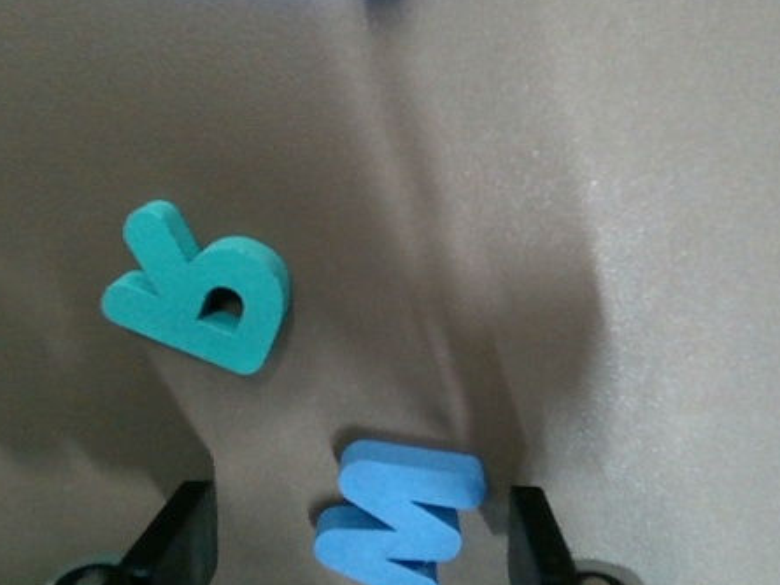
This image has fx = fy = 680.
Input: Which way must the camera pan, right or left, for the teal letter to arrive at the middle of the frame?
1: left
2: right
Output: 1
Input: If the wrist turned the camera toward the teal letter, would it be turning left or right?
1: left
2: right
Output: 1
